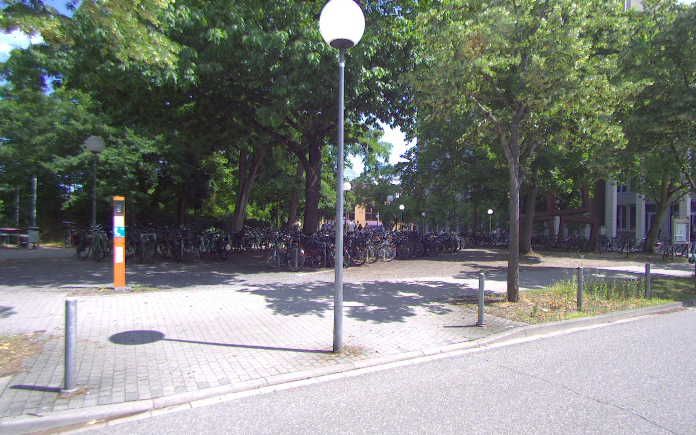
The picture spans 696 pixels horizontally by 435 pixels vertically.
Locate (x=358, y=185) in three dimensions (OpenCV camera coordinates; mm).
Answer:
(2051, -6074, 77152)

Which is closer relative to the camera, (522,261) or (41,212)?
(522,261)

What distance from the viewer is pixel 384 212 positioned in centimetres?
7149

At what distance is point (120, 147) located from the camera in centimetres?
2091

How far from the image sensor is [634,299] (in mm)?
8254

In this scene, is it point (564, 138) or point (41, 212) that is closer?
point (564, 138)

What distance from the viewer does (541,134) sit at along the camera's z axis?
26.6ft

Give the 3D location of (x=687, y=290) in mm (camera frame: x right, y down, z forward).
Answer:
(8286, 1716, 9464)

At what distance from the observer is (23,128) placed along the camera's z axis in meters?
22.2

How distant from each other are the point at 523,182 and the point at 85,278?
19408mm

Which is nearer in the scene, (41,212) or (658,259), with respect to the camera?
(658,259)

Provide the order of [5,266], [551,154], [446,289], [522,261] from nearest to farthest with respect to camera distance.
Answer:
1. [446,289]
2. [5,266]
3. [522,261]
4. [551,154]

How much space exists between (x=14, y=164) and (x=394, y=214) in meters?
56.5

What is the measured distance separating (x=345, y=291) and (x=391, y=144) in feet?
88.4

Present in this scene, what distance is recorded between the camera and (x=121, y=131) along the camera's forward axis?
21.8m

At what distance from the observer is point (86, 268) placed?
981cm

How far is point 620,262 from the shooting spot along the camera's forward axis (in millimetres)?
16393

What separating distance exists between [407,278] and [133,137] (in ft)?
60.5

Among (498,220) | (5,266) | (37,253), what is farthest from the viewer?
(498,220)

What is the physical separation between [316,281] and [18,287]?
5579 millimetres

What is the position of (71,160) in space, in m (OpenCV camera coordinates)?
(-13.93, -2.75, 19.85)

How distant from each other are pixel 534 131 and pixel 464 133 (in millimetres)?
1561

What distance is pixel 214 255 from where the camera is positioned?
14.4 m
